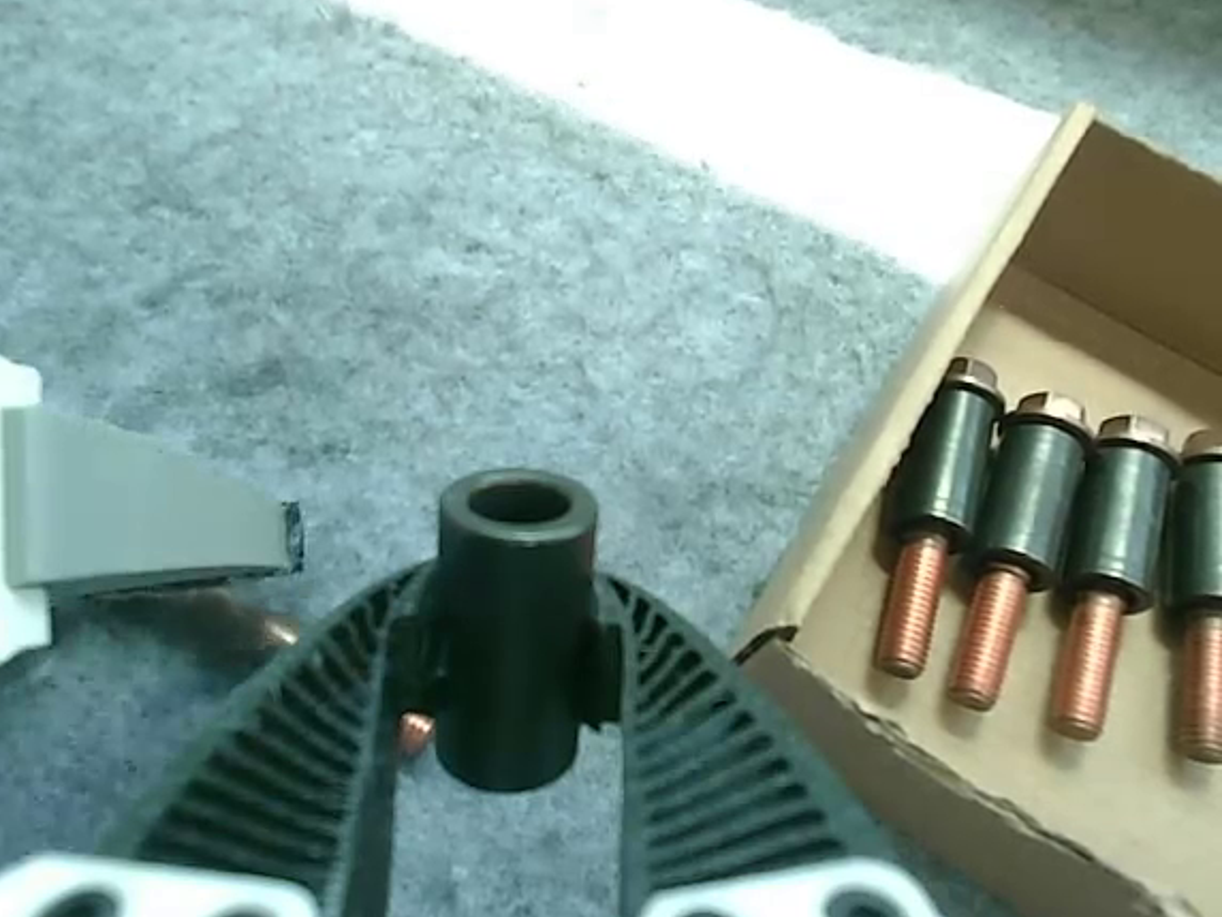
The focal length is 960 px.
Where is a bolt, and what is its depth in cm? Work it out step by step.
Location: (938, 479)
Edge pixels: (890, 673), (969, 360)
Span in the image = √((969 - 890)² + (673 - 360)²) = 323 px
Actual span ≈ 7.4 cm
Depth = focal length · actual span / span in the image = 960 · 7.4 / 323 = 22.0 cm
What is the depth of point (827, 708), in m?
0.16
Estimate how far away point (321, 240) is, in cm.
24.1
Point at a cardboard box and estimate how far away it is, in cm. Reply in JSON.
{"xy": [1090, 298], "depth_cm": 25.6}
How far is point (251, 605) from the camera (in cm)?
19.7
